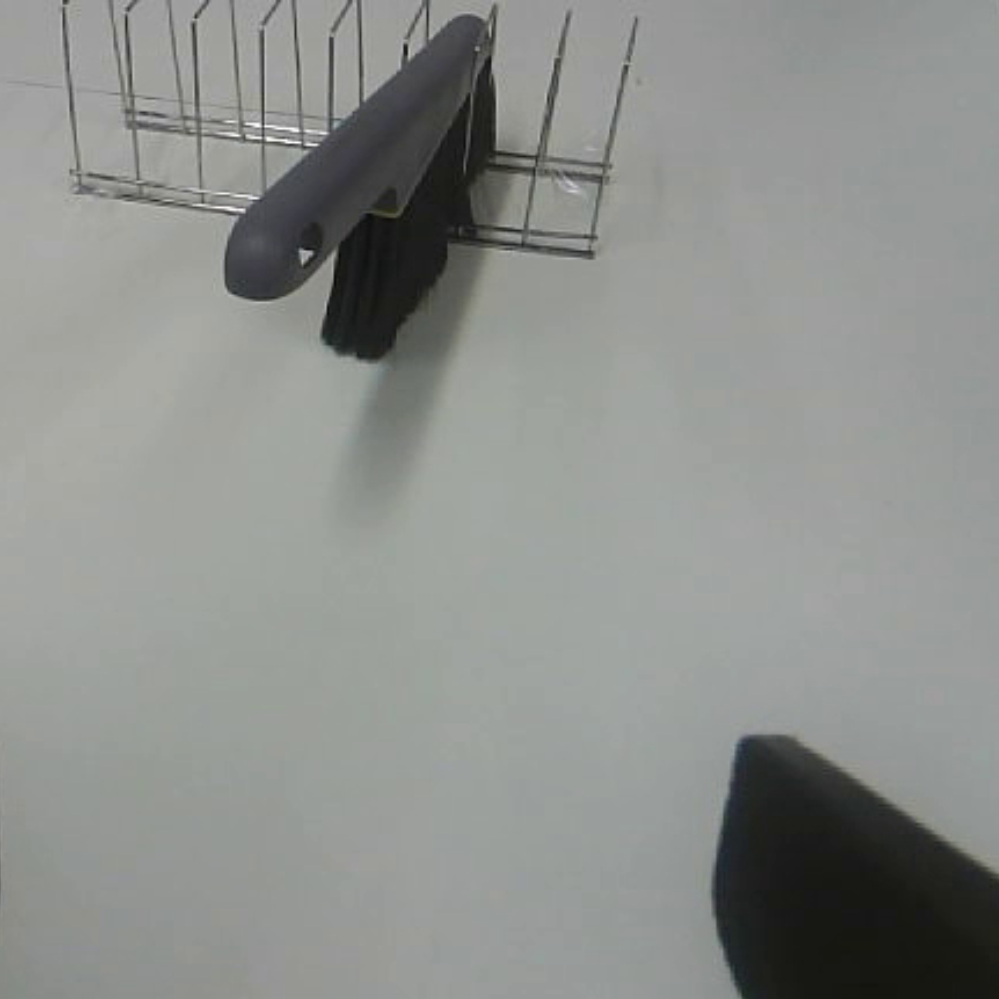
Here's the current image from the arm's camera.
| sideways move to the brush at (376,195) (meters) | right by 0.015 |
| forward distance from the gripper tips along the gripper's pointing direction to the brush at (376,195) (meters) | 0.392 |
